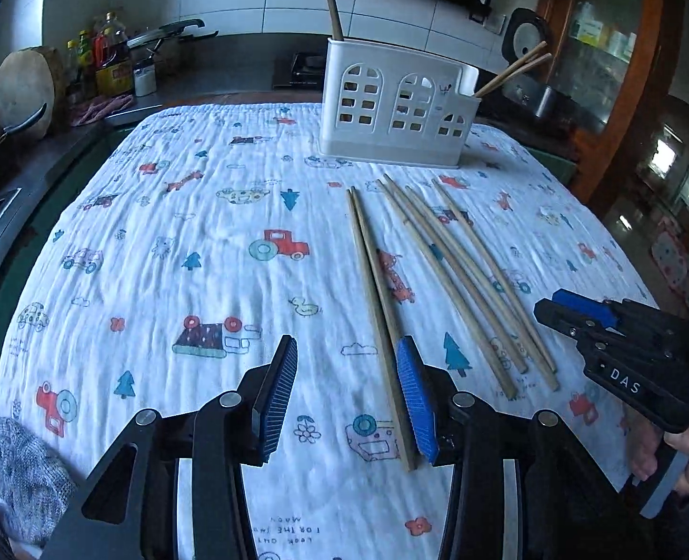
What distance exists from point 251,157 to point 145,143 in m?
0.20

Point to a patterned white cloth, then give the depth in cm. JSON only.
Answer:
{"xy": [230, 267], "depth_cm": 20.5}

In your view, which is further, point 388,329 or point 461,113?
point 461,113

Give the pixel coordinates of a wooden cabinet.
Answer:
(606,57)

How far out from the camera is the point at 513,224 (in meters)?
0.30

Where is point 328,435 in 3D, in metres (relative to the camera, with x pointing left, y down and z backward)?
(0.009, 0.083, -0.142)

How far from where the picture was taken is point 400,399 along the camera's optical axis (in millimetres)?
158

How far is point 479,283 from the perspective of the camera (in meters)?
0.23

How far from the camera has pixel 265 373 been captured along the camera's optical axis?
0.305 ft

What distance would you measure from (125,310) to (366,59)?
318 mm

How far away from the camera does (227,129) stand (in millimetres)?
368

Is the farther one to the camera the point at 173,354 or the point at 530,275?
the point at 530,275

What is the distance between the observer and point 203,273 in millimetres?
198

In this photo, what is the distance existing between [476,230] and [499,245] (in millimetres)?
28

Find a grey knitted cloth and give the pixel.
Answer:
(21, 476)

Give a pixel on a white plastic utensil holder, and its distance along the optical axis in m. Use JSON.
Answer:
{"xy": [394, 107], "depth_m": 0.288}

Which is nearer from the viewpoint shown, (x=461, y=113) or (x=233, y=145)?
(x=461, y=113)

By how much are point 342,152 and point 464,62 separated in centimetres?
114.0

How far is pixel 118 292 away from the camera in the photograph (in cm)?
17.3

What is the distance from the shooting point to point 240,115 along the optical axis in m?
0.41

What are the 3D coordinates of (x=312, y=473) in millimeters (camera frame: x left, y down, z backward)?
(17, 100, -127)
